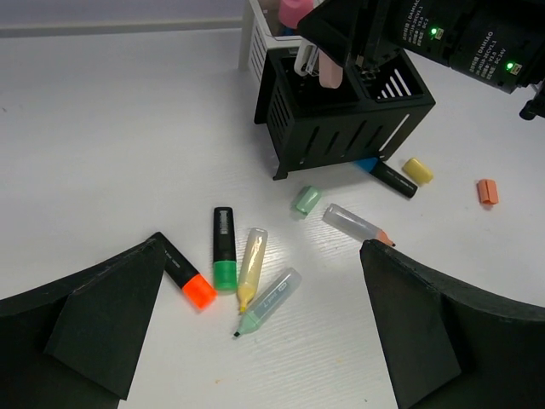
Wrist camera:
If you kept only the pixel columns with index below width / 2, would the yellow cap at (417,169) still be visible?
no

Interpolating halfway from the green cap at (306,199) toward the green-capped marker at (224,256), is the new point to the right or left of where you started?
left

If one sentence says the blue-and-black marker at (387,175) is not left of centre and another says the blue-and-black marker at (387,175) is not right of centre, which sentence is correct, the first or the second?
the first

A hand sweeping in sideways from the right side of the frame would come level with which one first, the green-capped marker at (224,256) or the blue-and-black marker at (387,175)?
the blue-and-black marker

If the photo is cropped starting at the upper edge, would the orange cap at (487,191) be removed before the orange-capped marker at (185,276)?
yes

Would the yellow cap at (417,169) be in the half of this photo touching the neighbouring image if the neighbour went on the right?
yes

